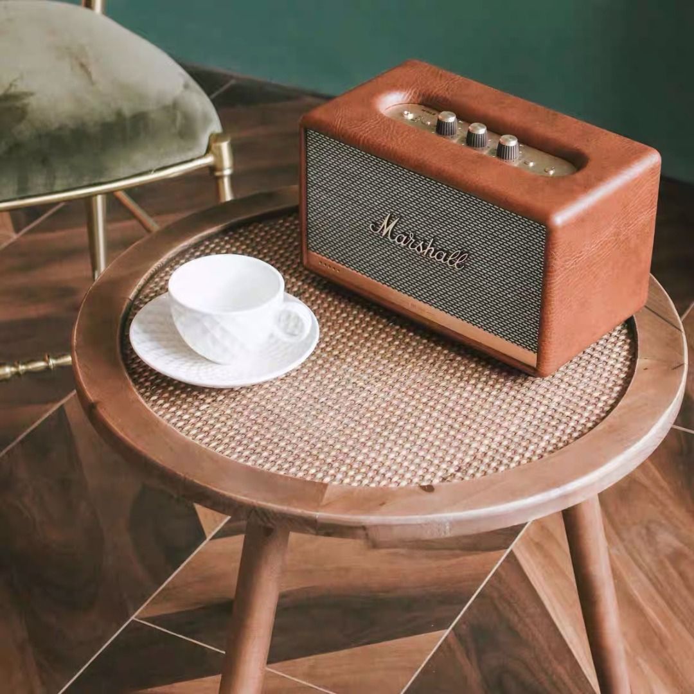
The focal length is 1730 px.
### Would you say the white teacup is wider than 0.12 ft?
Yes.

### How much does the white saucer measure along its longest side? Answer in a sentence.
I'd guess 0.4 ft.

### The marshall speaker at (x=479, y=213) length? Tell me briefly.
Maybe 0.9 ft.

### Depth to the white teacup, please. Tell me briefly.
Looks like 4.4 ft.

